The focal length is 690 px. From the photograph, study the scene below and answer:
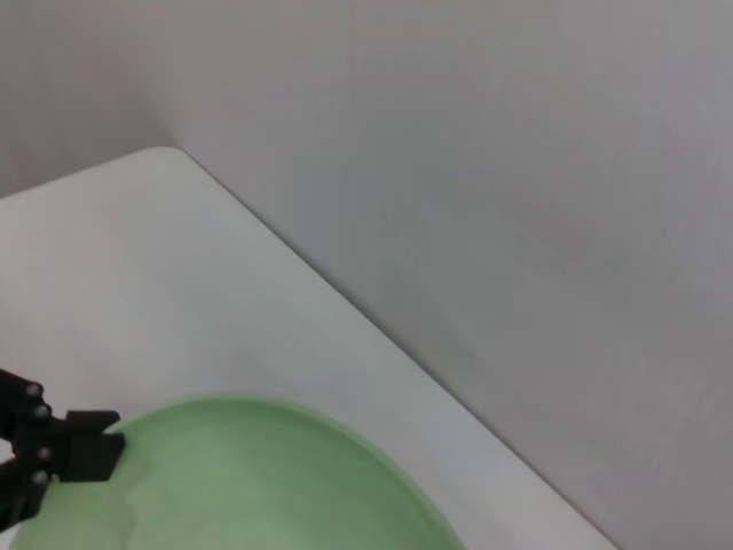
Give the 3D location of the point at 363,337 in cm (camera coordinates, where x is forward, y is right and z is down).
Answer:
(52.8, -0.8, 4.6)

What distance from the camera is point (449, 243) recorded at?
16.91 inches

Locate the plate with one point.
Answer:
(253,482)

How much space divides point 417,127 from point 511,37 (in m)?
0.092

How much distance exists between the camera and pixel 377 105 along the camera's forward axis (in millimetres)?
428

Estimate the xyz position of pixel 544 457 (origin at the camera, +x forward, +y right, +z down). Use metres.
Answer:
(0.445, 0.109, 0.116)

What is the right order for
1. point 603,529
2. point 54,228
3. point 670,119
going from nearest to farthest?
point 670,119 < point 603,529 < point 54,228

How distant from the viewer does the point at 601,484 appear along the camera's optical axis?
0.413 metres

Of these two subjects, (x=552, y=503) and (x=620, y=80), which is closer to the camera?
(x=620, y=80)

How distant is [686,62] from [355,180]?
252 millimetres

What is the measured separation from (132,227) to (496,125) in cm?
37.1

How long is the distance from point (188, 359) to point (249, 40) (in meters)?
0.237

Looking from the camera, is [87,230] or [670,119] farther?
[87,230]

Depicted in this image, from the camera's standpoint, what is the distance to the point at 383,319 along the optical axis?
534 mm

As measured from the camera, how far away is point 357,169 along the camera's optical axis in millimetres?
475

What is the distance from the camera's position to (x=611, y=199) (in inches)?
12.73

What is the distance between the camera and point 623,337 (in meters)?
0.352

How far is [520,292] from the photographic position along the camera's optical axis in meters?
0.398
